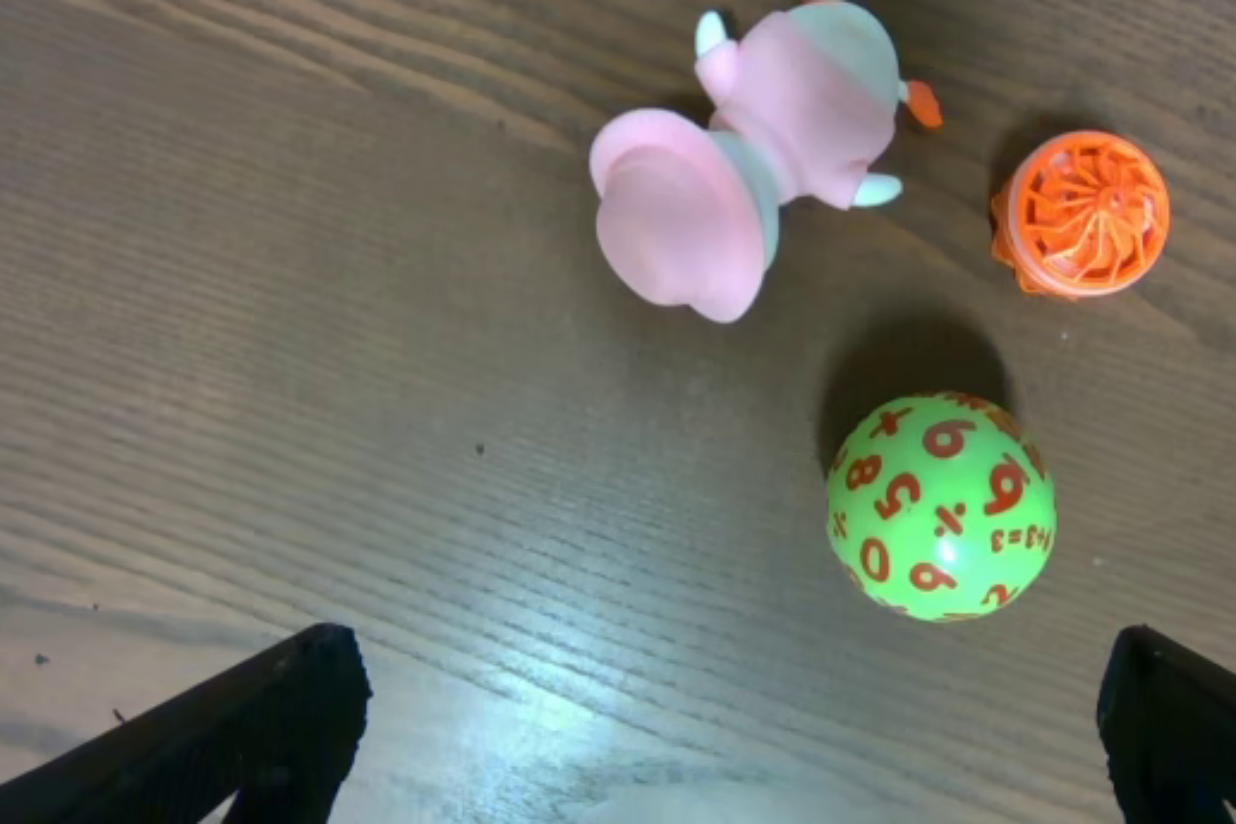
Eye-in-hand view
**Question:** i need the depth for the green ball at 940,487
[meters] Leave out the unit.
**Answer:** 0.202

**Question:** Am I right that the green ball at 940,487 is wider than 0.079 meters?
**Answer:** no

